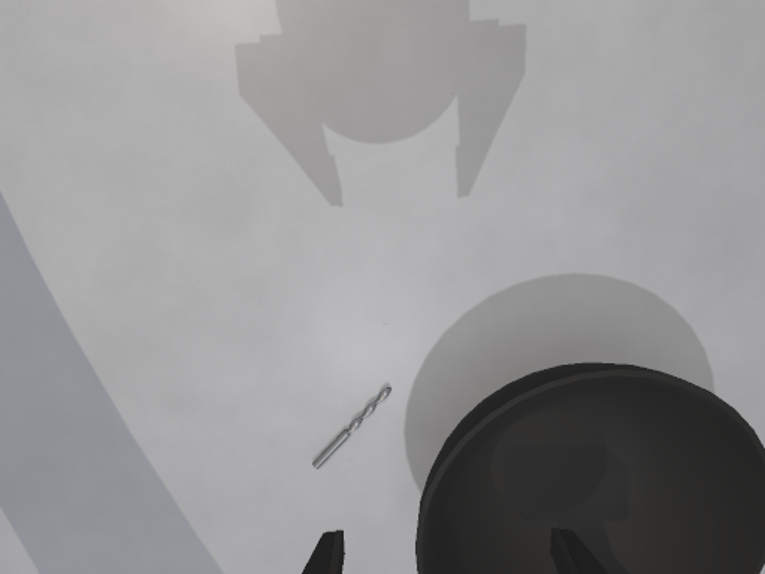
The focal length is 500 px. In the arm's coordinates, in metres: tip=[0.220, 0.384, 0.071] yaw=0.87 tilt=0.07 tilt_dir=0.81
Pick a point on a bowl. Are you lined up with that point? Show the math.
Bowl: pixel (596, 477)
Spot straight below the gripper: (398, 331)
Gap right in the picture ~ 0.120 m
Gap up in the picture ~ -0.099 m
Picture right, in the arm's axes = (cos(yaw), sin(yaw)) = (cos(0.87), sin(0.87)) = (0.645, 0.764)
Picture up, in the arm's axes = (-sin(yaw), cos(yaw)) = (-0.764, 0.645)
Move = gap right * picture right + gap up * picture up = 0.120 * (0.645, 0.764) + (-0.099) * (-0.764, 0.645) = (0.153, 0.028) m
New position = tip + move = (0.220, 0.384) + (0.153, 0.028) = (0.373, 0.412) m
Distance to move = sqrt(0.153**2 + 0.028**2) = 0.156 m
Lined up (within 0.02 m)? 0.156 >= 0.02, so no
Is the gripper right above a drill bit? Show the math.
Drill bit: pixel (350, 429)
Spot straight below the gripper: (398, 331)
Gap right in the picture ~ -0.030 m
Gap up in the picture ~ -0.057 m
Picture right, in the arm's axes = (cos(yaw), sin(yaw)) = (cos(0.87), sin(0.87)) = (0.645, 0.764)
Picture up, in the arm's axes = (-sin(yaw), cos(yaw)) = (-0.764, 0.645)
Move = gap right * picture right + gap up * picture up = -0.030 * (0.645, 0.764) + (-0.057) * (-0.764, 0.645) = (0.024, -0.060) m
New position = tip + move = (0.220, 0.384) + (0.024, -0.060) = (0.244, 0.324) m
Distance to move = sqrt(0.024**2 + (-0.060)**2) = 0.065 m
Lined up (within 0.02 m)? 0.065 >= 0.02, so no
